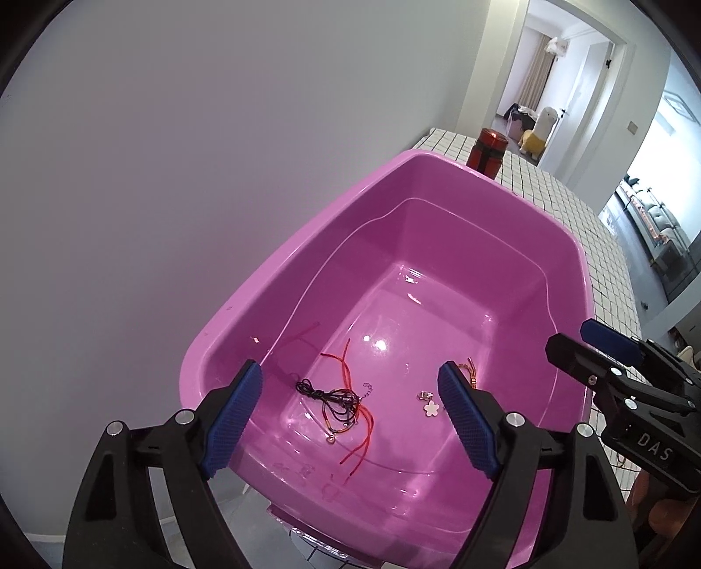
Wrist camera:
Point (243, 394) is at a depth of 0.091 meters.
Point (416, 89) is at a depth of 0.520 meters.
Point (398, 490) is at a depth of 0.239 meters.
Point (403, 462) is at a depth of 0.258 meters.
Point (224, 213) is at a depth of 0.233 meters.
